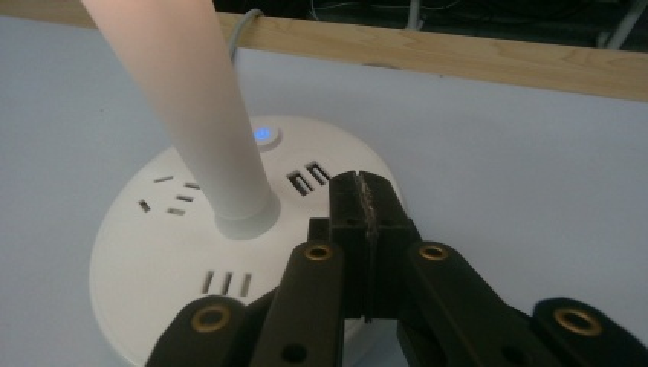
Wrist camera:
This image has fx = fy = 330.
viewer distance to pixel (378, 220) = 0.08 meters
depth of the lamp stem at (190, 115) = 0.08 meters
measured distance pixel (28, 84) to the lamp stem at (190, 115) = 0.27 meters
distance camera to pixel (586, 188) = 0.16 meters
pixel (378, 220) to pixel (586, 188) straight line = 0.14 meters
